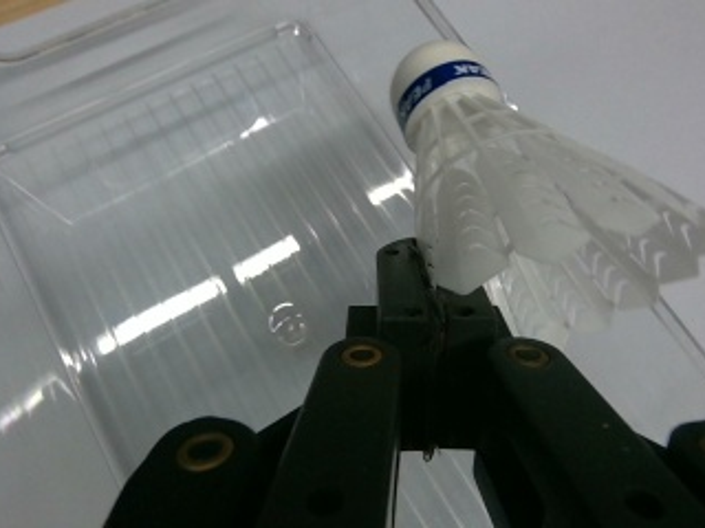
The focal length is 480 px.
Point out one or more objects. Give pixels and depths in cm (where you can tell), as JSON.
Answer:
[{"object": "shuttlecock", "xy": [523, 199]}, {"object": "tray", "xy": [128, 221], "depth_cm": 19.4}]

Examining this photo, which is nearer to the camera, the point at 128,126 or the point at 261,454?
the point at 261,454

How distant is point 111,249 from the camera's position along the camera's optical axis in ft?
0.62

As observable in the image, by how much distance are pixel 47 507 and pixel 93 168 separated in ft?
0.41

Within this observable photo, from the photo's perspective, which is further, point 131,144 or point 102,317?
point 131,144

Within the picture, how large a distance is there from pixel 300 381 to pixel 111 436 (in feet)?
0.22

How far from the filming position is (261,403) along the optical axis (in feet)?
0.57

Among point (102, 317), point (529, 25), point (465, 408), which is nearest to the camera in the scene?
point (465, 408)

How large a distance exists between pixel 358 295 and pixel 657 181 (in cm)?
14.3

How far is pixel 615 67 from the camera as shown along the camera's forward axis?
0.730ft

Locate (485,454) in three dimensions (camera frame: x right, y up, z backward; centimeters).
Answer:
(2.2, -3.1, -7.7)

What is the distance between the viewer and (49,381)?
0.575ft

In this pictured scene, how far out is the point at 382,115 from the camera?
21.0 centimetres

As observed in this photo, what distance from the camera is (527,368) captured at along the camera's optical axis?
0.233 feet

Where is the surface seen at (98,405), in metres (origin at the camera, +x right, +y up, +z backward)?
(-0.091, -0.051, -0.174)

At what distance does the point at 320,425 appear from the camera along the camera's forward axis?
6.0 cm

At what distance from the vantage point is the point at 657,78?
0.22 metres

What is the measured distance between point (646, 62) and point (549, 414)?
232 millimetres
